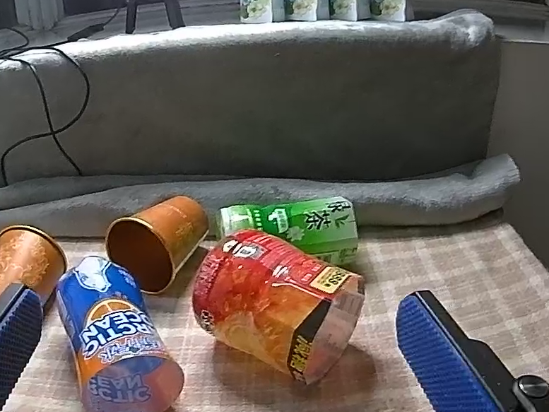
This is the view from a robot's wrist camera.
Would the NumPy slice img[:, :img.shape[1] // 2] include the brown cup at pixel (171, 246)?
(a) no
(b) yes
(b)

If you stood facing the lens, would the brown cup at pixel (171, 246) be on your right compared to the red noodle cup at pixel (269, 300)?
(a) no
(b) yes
(b)

